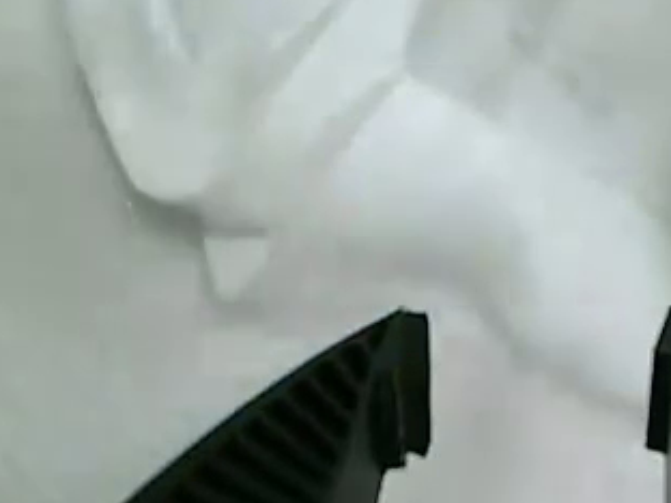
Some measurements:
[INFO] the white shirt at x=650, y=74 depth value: 5.5in
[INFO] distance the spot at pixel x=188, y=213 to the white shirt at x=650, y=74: 3.0in
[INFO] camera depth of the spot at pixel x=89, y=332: 6.9in
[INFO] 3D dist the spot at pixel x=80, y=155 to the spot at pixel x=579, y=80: 3.1in
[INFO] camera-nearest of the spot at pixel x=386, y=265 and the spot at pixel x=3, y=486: The spot at pixel x=386, y=265
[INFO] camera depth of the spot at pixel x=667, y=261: 6.1in
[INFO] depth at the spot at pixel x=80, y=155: 6.3in
